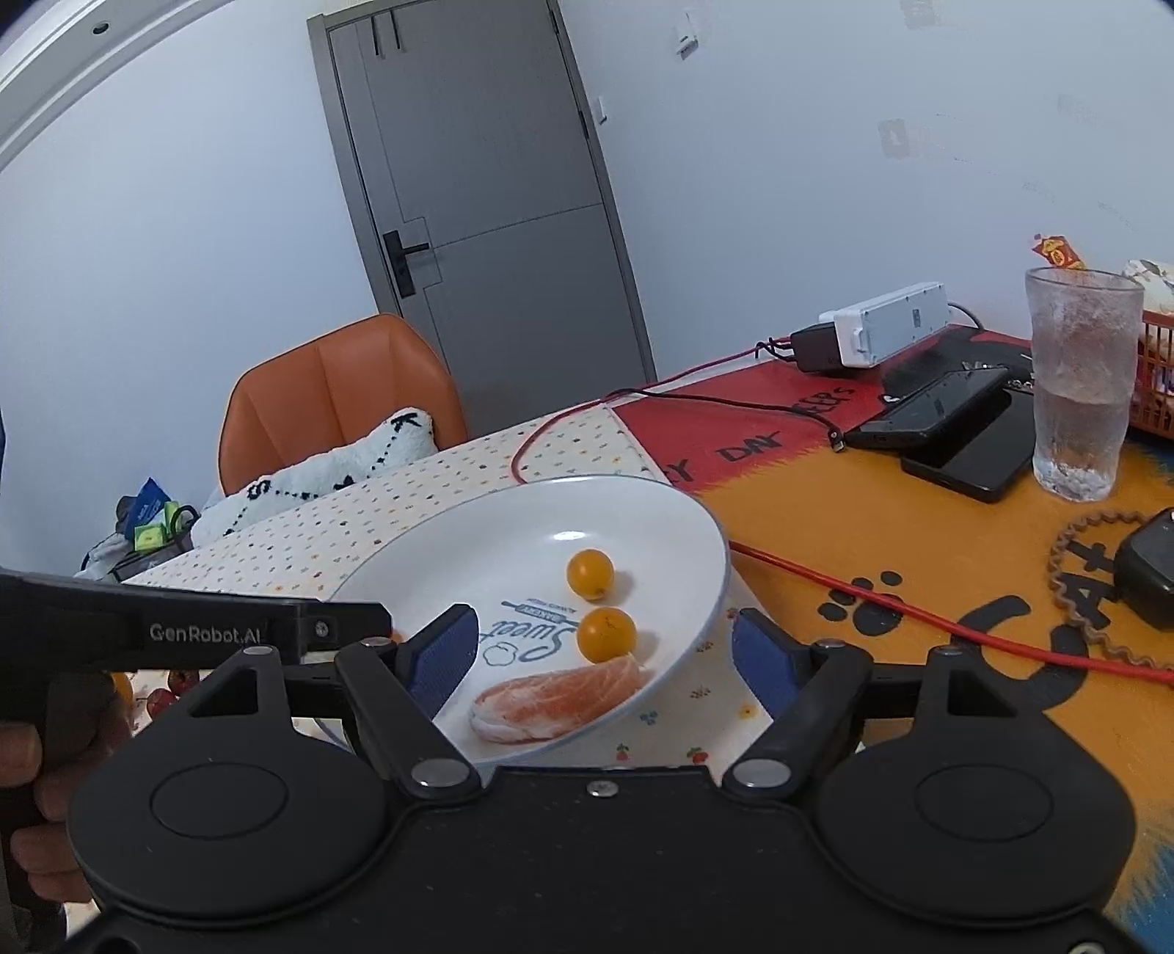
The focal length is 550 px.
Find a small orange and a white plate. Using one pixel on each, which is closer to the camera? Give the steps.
Small orange: at (605, 634), depth ≈ 21.6 cm
White plate: at (499, 551), depth ≈ 31.7 cm
Depths: 21.6 < 31.7
Closer: small orange
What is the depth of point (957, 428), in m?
0.32
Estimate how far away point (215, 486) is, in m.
1.71
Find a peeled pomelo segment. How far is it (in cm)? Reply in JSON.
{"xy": [544, 707], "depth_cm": 18.2}
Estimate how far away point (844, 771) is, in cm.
5.3
